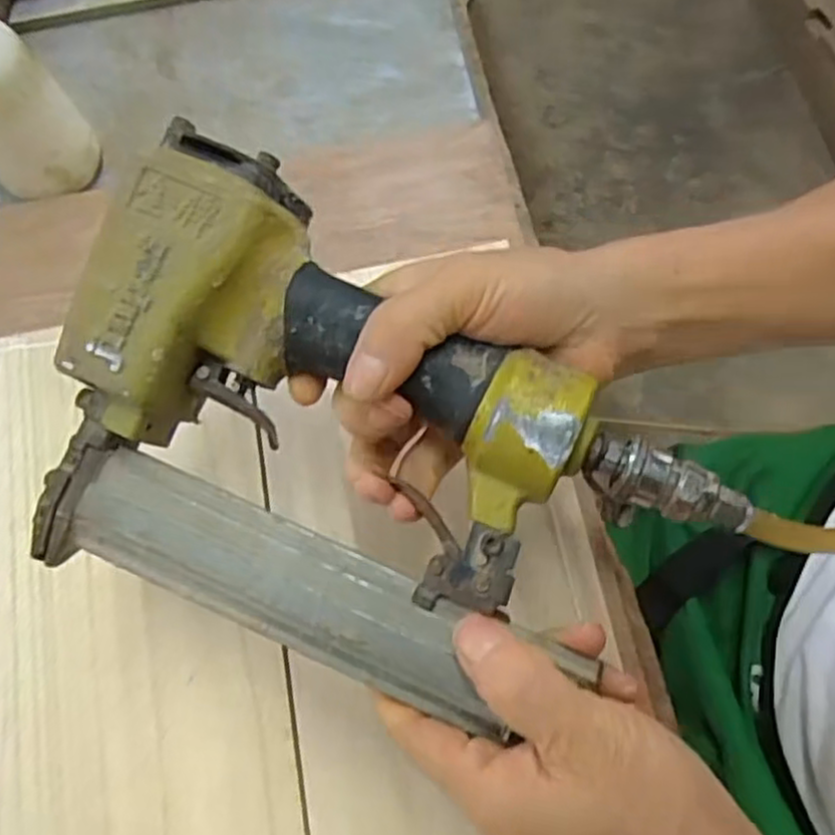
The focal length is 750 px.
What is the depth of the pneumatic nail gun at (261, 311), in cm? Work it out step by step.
Endpoints: (167, 129), (735, 530)
True size ≈ 26.7 cm
Size in the image = √((735 - 167)² + (530 - 129)²) = 695 px
Distance from the camera = focal length × true size / size in the image = 750 × 26.7 / 695 = 28.8 cm
